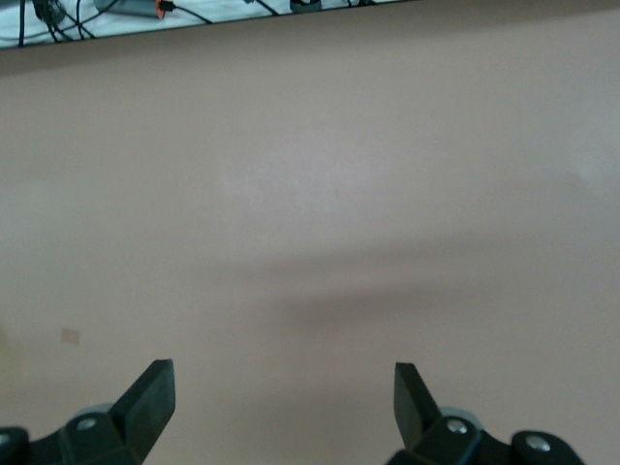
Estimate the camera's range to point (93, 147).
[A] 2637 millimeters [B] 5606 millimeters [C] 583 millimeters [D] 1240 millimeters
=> C
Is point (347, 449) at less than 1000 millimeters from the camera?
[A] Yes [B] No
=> A
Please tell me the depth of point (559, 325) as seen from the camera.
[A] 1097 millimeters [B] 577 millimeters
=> B
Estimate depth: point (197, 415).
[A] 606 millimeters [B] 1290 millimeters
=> A
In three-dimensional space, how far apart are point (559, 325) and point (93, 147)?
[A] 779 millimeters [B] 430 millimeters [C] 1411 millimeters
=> A
